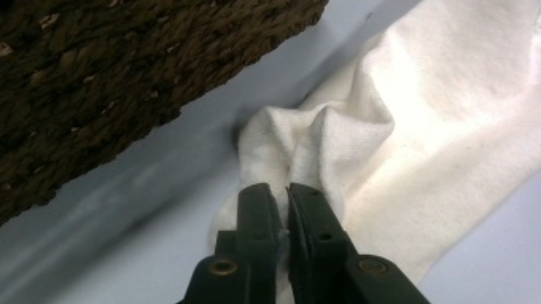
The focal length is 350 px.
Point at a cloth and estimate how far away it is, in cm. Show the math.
Location: (444, 115)
Edges: (366, 44), (505, 197)
Apparent size = √((505 − 366)² + (197 − 44)²) = 207 px
True size ≈ 6.9 cm
Depth = focal length × true size ÷ apparent size = 350 × 6.9 ÷ 207 = 11.7 cm
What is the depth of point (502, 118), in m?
0.114
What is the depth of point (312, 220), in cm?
7.9
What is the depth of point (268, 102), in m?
0.140
